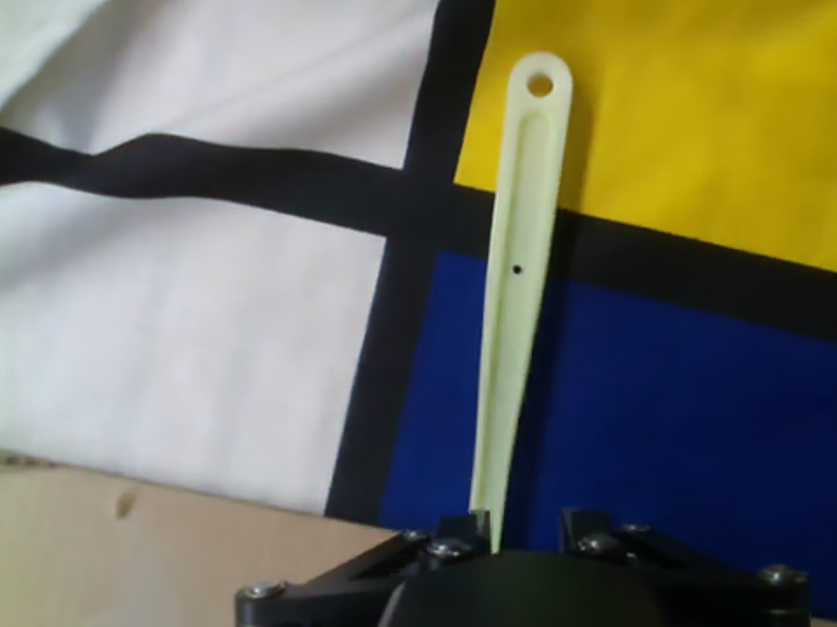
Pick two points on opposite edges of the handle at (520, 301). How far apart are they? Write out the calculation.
Actual span: about 2.1 cm
Opposite edges: (485, 298), (540, 304)
Apparent span = sqrt((540 - 485)^2 + (304 - 298)^2) = 55 px
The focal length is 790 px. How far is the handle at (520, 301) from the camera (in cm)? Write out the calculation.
Depth = focal length * actual span / apparent span = 790 * 2.1 / 55 = 30.2 cm
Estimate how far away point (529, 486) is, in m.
0.30
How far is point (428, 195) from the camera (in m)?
0.30
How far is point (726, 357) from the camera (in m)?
0.30
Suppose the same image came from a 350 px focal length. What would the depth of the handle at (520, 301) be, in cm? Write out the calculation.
Depth = focal length * actual span / apparent span = 350 * 2.1 / 55 = 13.4 cm
